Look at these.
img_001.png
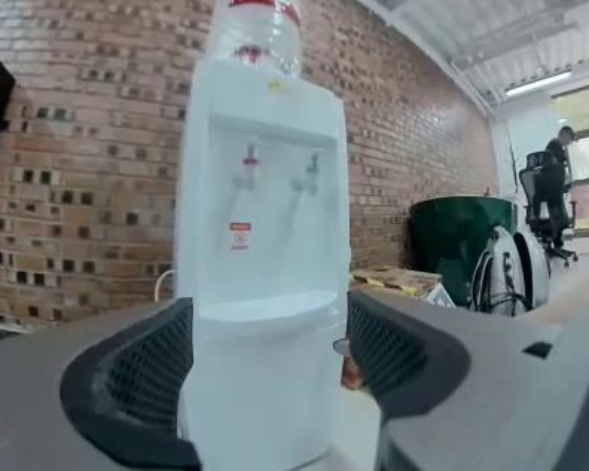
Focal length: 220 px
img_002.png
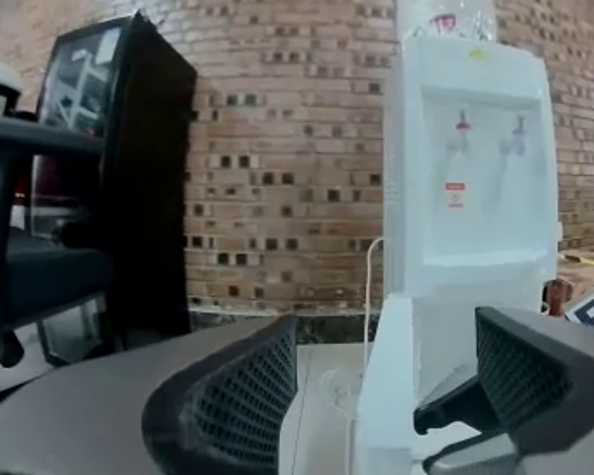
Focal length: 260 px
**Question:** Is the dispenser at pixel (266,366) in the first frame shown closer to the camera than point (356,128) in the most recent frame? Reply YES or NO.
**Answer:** YES

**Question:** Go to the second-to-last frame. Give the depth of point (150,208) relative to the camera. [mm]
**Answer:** 711 millimetres

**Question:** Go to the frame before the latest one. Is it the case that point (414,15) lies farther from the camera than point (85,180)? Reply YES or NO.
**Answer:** YES

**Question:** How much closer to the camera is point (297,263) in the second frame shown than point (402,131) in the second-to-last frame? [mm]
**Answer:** 534 millimetres

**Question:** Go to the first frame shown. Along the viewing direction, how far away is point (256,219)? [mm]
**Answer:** 357 millimetres

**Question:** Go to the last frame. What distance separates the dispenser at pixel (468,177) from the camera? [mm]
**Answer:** 362 millimetres

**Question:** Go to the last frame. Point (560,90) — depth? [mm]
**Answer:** 676 millimetres

